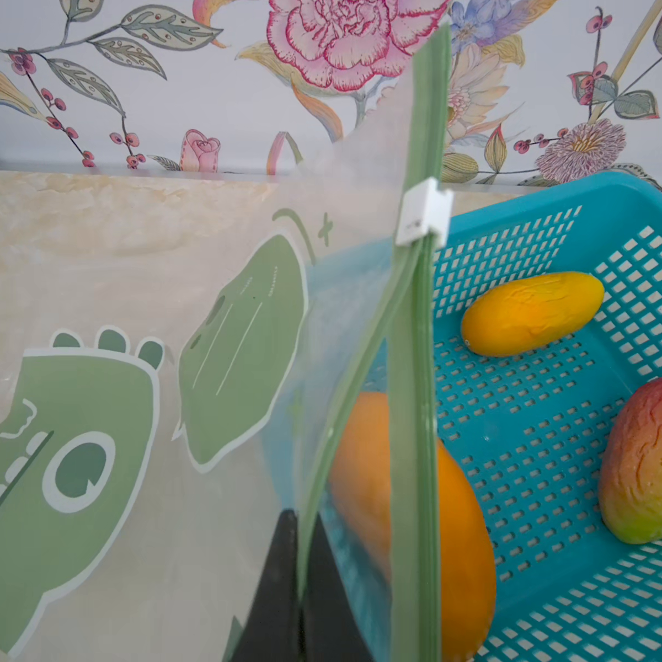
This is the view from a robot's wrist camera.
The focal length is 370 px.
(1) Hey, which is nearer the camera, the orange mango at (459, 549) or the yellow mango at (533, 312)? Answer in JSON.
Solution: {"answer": "orange mango"}
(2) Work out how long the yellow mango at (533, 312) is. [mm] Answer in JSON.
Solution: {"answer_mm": 120}
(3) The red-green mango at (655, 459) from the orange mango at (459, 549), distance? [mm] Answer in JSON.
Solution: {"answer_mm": 157}
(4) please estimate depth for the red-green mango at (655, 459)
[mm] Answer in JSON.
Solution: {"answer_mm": 246}
